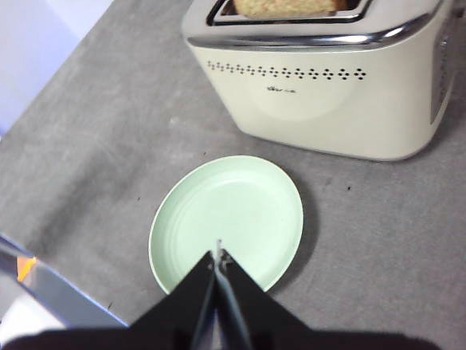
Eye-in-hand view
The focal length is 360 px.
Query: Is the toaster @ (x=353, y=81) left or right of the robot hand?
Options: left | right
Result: right
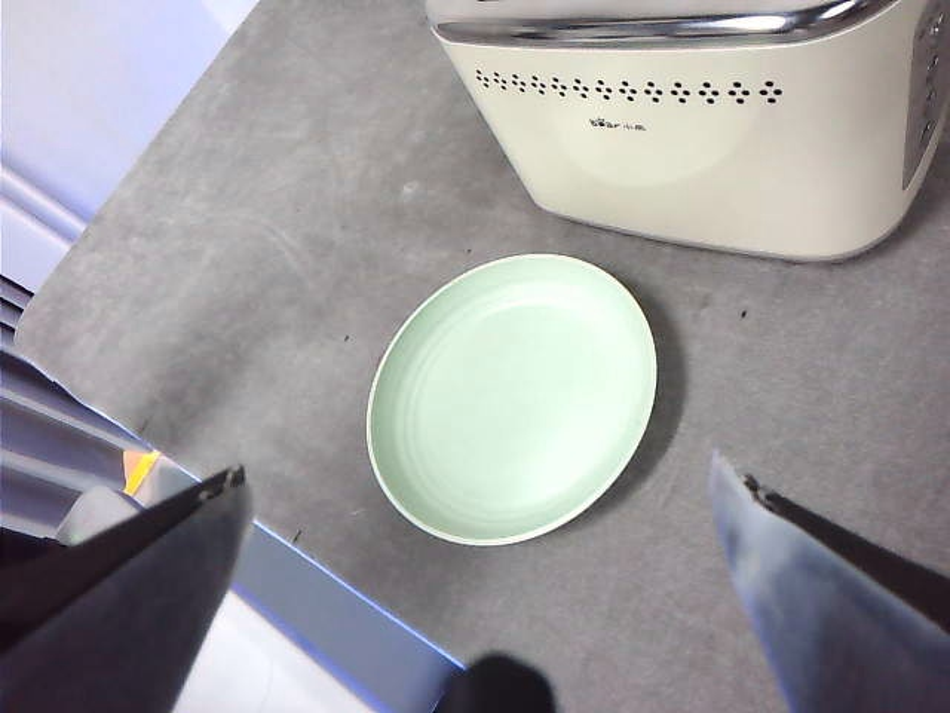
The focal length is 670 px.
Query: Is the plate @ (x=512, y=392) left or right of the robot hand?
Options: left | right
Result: right
